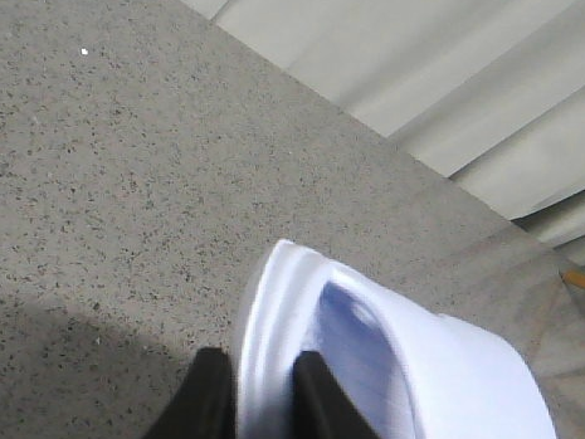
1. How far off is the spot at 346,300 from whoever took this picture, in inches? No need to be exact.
roughly 6 in
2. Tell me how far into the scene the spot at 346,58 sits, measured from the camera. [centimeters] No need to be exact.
roughly 63 cm
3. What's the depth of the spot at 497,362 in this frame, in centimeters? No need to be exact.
roughly 16 cm
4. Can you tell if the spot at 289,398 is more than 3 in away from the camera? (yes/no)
yes
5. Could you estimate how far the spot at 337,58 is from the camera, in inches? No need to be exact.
roughly 25 in
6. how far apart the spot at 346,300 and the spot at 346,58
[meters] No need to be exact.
roughly 0.52 m
